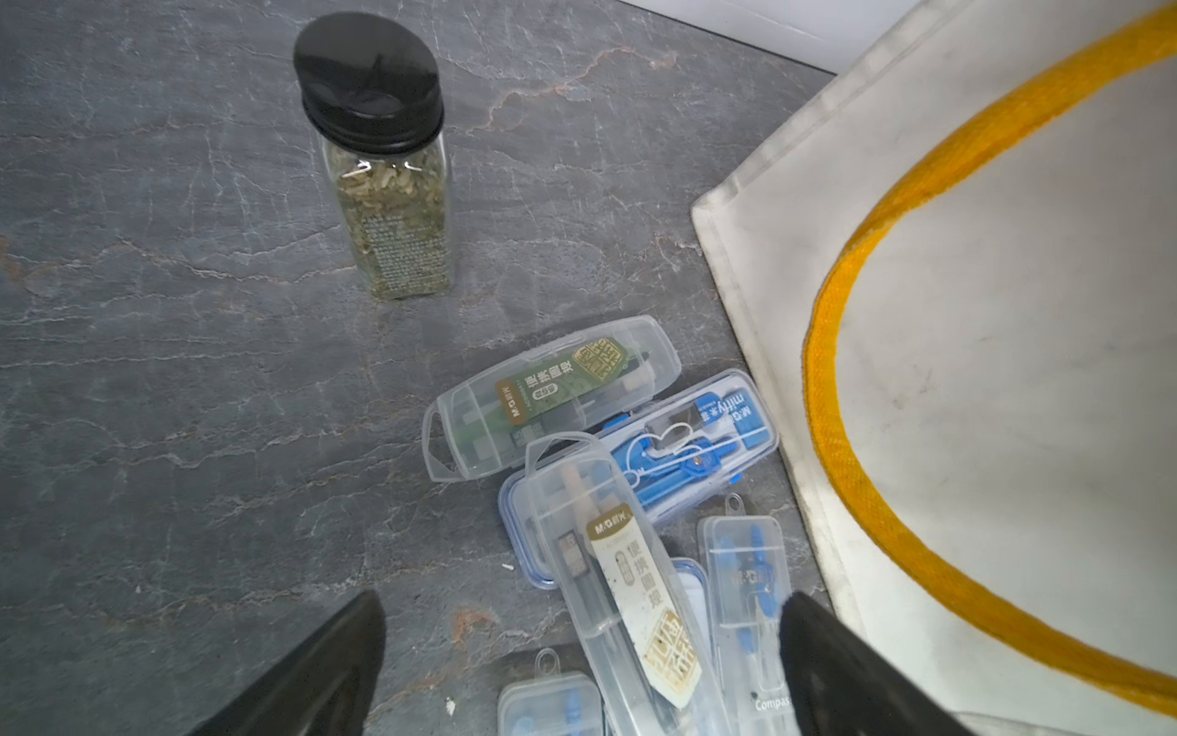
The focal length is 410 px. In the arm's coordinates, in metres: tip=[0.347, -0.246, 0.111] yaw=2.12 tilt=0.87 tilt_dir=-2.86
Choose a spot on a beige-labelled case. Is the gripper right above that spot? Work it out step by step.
Beige-labelled case: at (631, 574)
Going straight down, the gripper lands at: (515, 572)
Gap right in the image ≈ 0.042 m
Gap up in the image ≈ 0.000 m
Image right, in the arm's axes = (cos(yaw), sin(yaw)) = (cos(2.12), sin(2.12)) = (-0.522, 0.853)
Image up, in the arm's axes = (-sin(yaw), cos(yaw)) = (-0.853, -0.522)
Move = gap right × image right + gap up × image up = 0.042 × (-0.522, 0.853) + 0.000 × (-0.853, -0.522) = (-0.022, 0.036) m
Goal = tip + move = (0.347, -0.246) + (-0.022, 0.036) = (0.325, -0.210) m
Length of the move = √((-0.022)² + 0.036²) = 0.042 m
Lined up (within 0.02 m)? 0.042 ≥ 0.02, so no
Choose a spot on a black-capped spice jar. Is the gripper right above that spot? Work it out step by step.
Black-capped spice jar: at (388, 211)
Going straight down, the gripper lands at: (515, 572)
Gap right in the image ≈ -0.064 m
Gap up in the image ≈ 0.120 m
Image right, in the arm's axes = (cos(yaw), sin(yaw)) = (cos(2.12), sin(2.12)) = (-0.522, 0.853)
Image up, in the arm's axes = (-sin(yaw), cos(yaw)) = (-0.853, -0.522)
Move = gap right × image right + gap up × image up = -0.064 × (-0.522, 0.853) + 0.120 × (-0.853, -0.522) = (-0.069, -0.117) m
Goal = tip + move = (0.347, -0.246) + (-0.069, -0.117) = (0.278, -0.363) m
Length of the move = √((-0.069)² + (-0.117)²) = 0.136 m
Lined up (within 0.02 m)? 0.136 ≥ 0.02, so no
